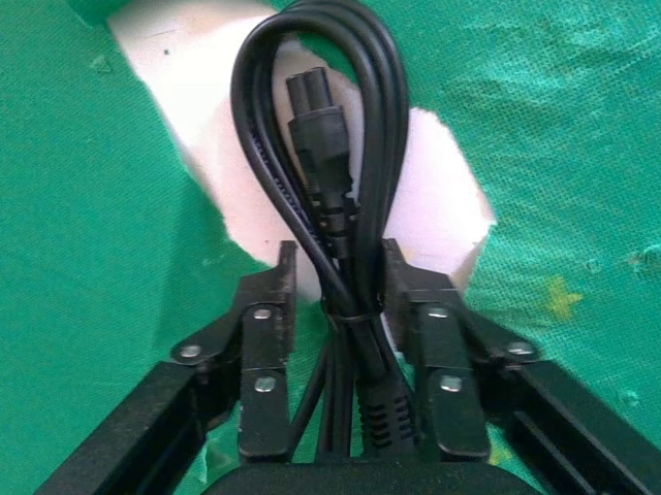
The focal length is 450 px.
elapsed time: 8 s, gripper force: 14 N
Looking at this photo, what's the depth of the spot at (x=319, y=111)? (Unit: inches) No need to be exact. 6 inches
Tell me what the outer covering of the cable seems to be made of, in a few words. Black rubber or plastic
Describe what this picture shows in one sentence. A black gripper is positioned around a bundled black power cable lying on a worn green surface with a white patch.
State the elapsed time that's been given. The elapsed time is 8 s.
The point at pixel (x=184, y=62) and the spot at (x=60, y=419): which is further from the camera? the spot at (x=60, y=419)
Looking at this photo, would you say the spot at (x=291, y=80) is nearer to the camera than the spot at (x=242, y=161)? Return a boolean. true
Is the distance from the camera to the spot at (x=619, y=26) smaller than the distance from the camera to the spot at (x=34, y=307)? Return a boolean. true
